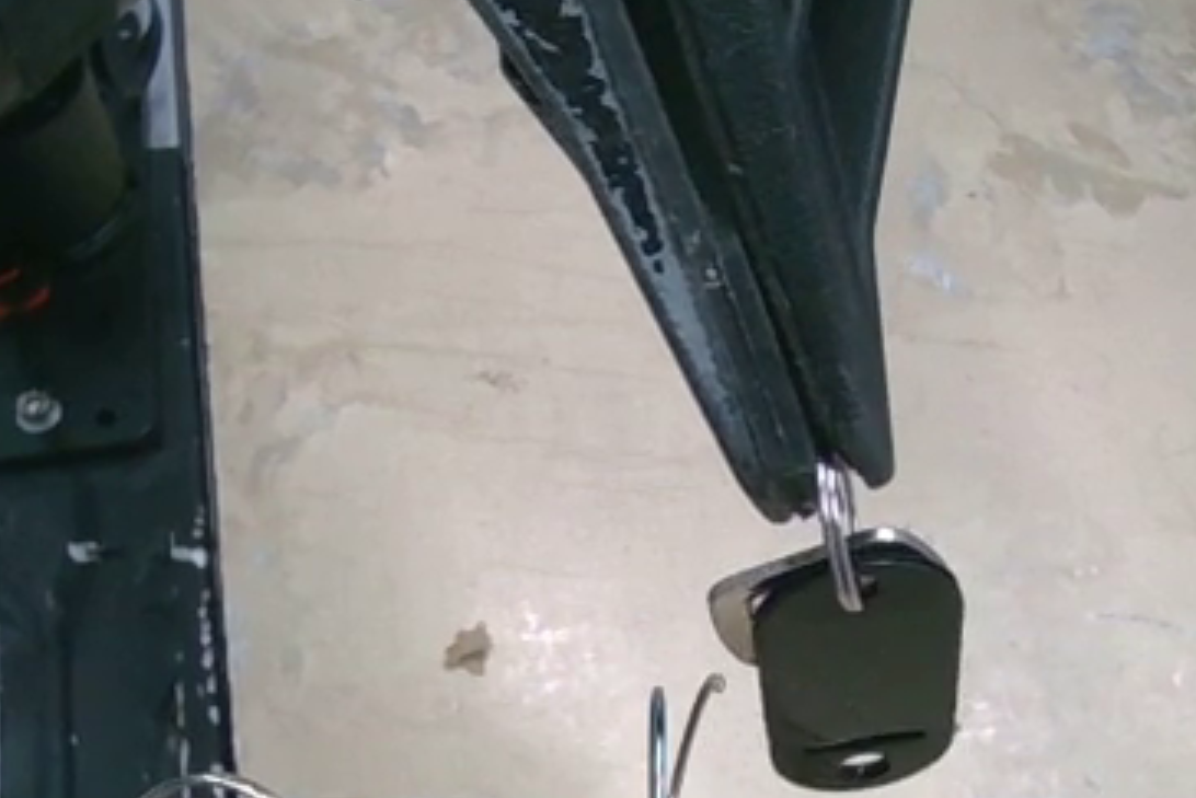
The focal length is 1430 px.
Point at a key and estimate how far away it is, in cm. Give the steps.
Location: (849, 661)
Endpoints: (764, 680), (960, 597)
Apparent size = √((960 − 764)² + (680 − 597)²) = 213 px
Actual size ≈ 2.2 cm
Depth = focal length × actual size ÷ apparent size = 1430 × 2.2 ÷ 213 = 14.8 cm
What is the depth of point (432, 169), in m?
0.514
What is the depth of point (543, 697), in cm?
41.5
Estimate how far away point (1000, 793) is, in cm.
40.7
